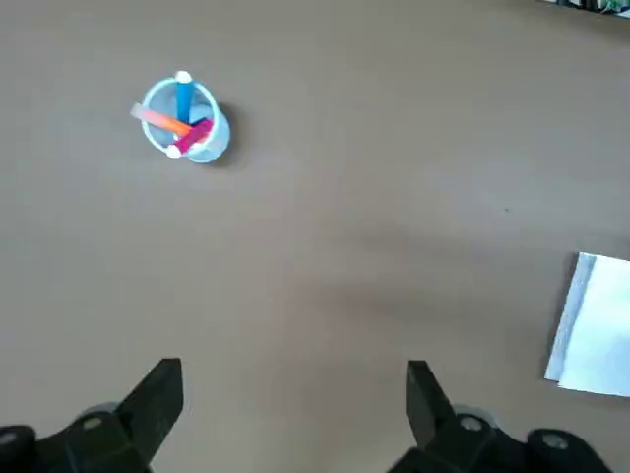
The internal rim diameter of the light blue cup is 3.2in.
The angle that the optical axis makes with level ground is 83 degrees.
